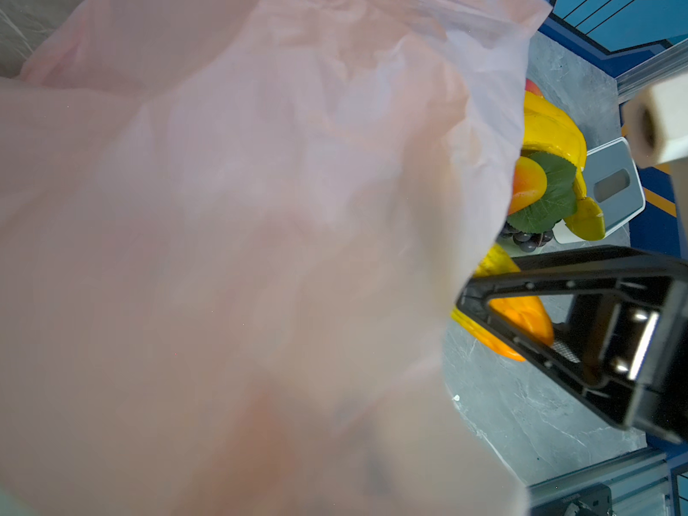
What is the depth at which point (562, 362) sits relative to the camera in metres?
0.135

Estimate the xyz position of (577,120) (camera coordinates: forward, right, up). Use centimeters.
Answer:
(54.3, 46.0, 25.3)

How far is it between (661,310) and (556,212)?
21.9cm

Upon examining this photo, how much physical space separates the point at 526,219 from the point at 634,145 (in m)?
0.168

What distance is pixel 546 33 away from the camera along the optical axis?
521 mm

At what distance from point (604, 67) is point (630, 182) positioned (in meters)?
0.283

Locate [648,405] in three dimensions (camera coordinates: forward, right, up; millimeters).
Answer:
(114, 126, -57)

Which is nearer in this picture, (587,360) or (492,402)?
(587,360)

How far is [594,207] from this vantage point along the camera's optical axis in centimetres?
28.7

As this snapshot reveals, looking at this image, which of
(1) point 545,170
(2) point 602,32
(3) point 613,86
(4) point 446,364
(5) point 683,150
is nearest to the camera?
(5) point 683,150

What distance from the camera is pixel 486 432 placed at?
0.380 metres

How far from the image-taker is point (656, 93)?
0.118m

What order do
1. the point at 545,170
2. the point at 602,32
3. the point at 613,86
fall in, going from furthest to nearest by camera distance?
the point at 613,86 → the point at 602,32 → the point at 545,170

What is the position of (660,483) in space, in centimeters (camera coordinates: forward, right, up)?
(53.7, 61.4, -40.8)

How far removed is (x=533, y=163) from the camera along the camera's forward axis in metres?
0.267

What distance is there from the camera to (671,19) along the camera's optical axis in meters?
0.475

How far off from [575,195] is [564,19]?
0.426m

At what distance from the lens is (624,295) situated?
118mm

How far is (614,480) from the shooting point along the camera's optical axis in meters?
0.480

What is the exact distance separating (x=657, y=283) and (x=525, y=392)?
37.9 cm

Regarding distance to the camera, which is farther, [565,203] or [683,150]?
[565,203]

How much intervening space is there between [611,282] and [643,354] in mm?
29

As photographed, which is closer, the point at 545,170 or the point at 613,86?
the point at 545,170
